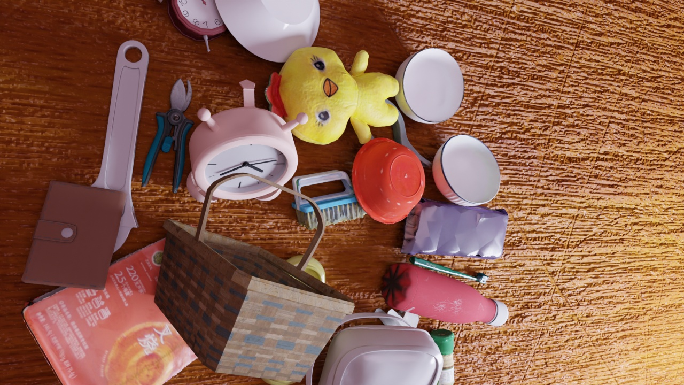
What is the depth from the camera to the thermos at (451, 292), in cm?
81.1
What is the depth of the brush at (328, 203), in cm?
72.5
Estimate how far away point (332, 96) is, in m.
0.643
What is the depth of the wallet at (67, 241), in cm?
57.0
